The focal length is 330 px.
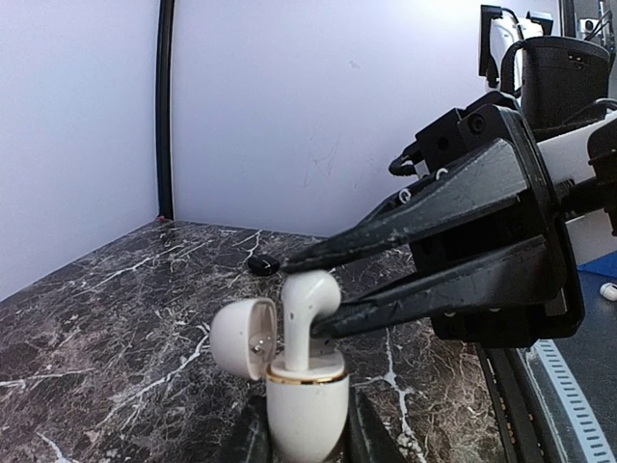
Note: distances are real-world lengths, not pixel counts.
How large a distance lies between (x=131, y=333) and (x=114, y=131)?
1.691 feet

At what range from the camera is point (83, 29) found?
0.492m

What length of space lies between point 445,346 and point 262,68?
69.6 centimetres

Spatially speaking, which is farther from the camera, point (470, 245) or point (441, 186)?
point (470, 245)

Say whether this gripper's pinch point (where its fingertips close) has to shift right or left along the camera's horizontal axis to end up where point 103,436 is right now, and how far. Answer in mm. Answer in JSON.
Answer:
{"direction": "left", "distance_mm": 178}

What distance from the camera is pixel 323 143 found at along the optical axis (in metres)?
0.746

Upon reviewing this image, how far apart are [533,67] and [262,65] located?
705 millimetres

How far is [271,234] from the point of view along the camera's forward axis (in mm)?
737

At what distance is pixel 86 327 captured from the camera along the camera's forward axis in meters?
0.366

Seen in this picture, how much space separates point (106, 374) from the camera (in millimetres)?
294

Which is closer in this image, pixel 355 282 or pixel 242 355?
pixel 242 355

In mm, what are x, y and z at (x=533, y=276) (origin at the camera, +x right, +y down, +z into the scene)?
(71, 13, 83)

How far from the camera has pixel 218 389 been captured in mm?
299

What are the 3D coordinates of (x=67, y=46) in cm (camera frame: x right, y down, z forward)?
(-46.3, -37.0, 47.1)

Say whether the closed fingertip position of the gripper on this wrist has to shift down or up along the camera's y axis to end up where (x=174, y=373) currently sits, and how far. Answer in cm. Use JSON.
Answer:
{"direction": "down", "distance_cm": 9.5}

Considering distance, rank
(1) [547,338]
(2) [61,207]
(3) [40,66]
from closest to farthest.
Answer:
(1) [547,338] → (3) [40,66] → (2) [61,207]

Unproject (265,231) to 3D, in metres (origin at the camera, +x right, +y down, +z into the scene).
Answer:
(-0.080, -0.002, 0.754)

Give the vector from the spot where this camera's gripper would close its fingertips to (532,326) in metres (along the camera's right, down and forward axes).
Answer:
(0.090, -0.017, 0.014)

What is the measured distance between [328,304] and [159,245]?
648 millimetres

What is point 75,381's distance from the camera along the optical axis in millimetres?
274

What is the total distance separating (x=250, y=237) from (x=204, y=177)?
0.254 m

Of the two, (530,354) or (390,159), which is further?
(390,159)

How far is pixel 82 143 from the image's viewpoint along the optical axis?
574mm

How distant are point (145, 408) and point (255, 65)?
2.416 ft

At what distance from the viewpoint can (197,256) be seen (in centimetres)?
61.3

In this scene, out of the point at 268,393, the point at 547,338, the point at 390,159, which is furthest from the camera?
the point at 390,159

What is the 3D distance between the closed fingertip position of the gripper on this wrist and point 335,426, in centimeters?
2.4
